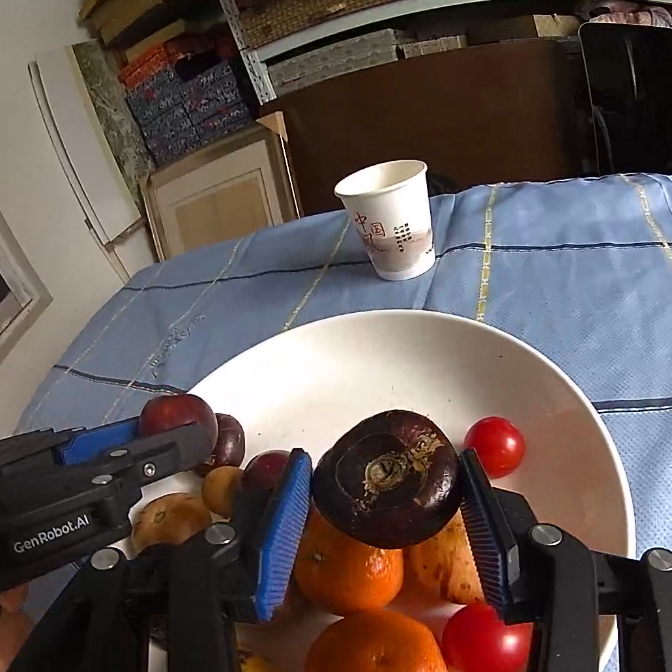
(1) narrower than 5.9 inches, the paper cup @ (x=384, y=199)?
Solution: yes
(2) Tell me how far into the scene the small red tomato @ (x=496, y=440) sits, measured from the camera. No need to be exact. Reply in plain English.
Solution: 6 inches, roughly.
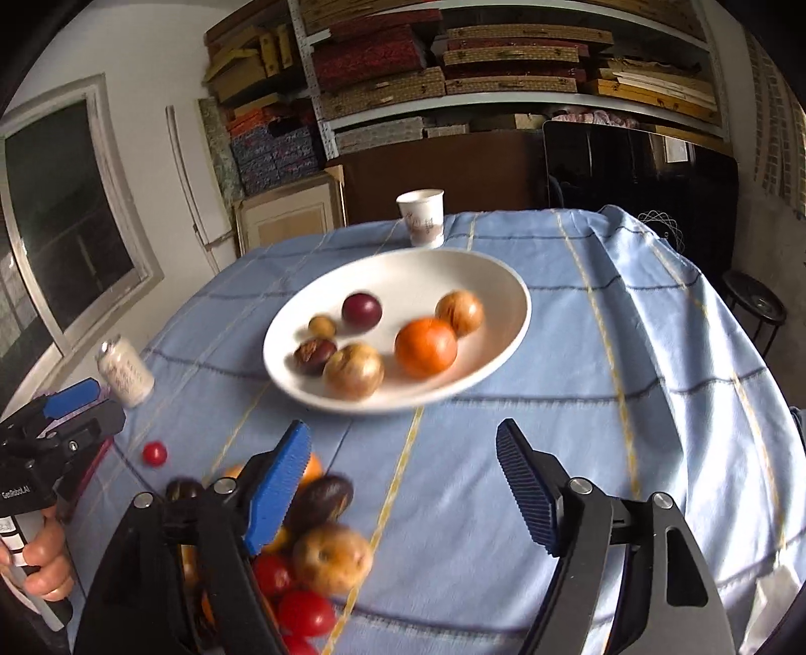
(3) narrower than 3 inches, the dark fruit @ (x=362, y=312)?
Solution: yes
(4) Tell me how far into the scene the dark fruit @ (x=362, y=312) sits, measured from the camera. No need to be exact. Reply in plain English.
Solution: 12 inches, roughly.
